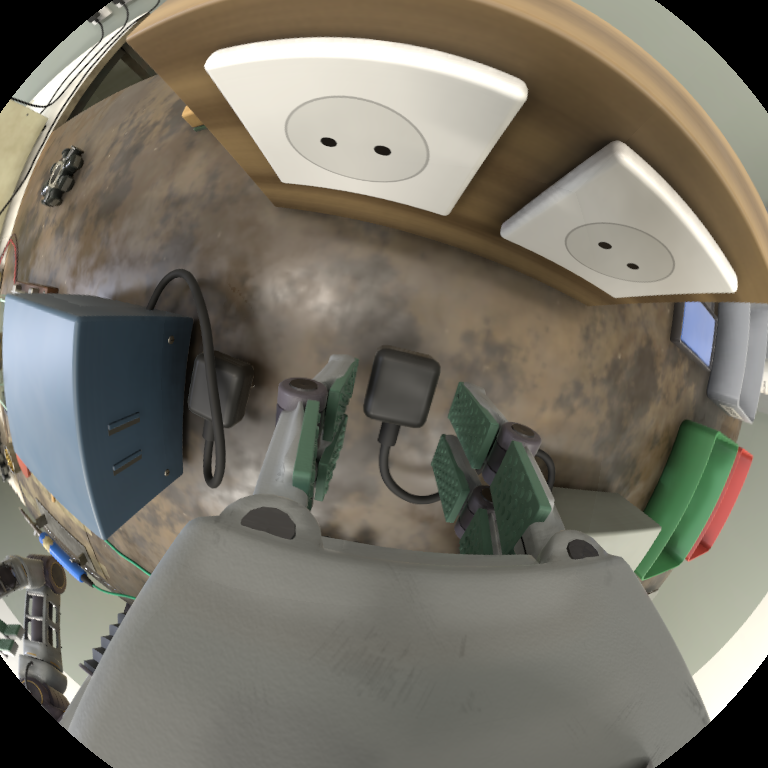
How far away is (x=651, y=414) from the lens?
0.201 meters

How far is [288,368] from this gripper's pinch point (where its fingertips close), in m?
0.097

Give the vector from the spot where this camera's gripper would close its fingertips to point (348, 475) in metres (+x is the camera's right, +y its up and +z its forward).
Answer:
(-0.033, -0.045, 0.072)

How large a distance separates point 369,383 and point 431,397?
3.3 cm

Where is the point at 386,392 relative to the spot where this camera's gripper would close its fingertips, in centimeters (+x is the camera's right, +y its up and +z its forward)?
(-0.5, 1.7, 1.8)

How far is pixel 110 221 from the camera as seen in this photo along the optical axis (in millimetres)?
151

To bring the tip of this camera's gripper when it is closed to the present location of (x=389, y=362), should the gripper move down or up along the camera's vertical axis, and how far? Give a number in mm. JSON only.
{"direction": "up", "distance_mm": 32}

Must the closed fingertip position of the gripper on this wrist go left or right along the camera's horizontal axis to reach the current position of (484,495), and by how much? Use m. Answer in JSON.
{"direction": "right", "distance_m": 0.032}

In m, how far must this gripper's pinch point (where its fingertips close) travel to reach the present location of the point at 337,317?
0.091

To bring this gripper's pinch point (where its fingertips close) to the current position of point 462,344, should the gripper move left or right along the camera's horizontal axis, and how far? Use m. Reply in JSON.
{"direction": "right", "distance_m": 0.046}

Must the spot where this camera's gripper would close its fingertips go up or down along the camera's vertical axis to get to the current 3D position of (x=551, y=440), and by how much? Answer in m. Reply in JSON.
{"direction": "down", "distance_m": 0.024}

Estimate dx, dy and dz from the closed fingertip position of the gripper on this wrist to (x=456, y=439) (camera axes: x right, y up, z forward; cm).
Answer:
(3.0, -0.7, 1.3)

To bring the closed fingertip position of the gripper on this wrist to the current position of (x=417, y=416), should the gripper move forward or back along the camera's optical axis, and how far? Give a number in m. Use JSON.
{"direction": "forward", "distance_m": 0.022}

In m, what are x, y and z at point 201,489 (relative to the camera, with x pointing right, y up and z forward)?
(-0.160, -0.092, 0.201)

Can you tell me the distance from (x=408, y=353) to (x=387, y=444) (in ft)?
0.173

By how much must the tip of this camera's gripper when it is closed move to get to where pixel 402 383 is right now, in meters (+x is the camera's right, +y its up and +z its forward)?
(0.003, 0.022, 0.017)

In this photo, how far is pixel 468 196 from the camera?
0.102 meters

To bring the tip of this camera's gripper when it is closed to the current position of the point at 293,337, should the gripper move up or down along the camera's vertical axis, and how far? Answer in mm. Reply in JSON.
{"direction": "up", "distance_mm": 53}

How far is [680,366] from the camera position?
19.3cm
